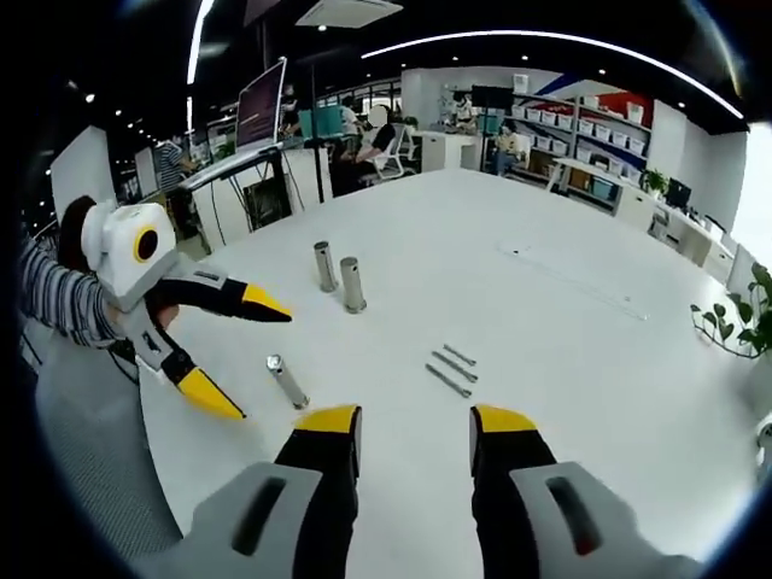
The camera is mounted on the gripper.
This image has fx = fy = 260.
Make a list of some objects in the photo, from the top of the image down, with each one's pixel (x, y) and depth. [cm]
computer monitor: [258, 110], 49.1 cm
white storage bin: [565, 121], 314.2 cm
white storage bin: [559, 147], 353.9 cm
white storage bin: [583, 155], 323.4 cm
metal cylindrical pin: [328, 284], 32.0 cm
metal cylindrical pin: [355, 302], 28.7 cm
metal cylindrical pin: [275, 363], 16.3 cm

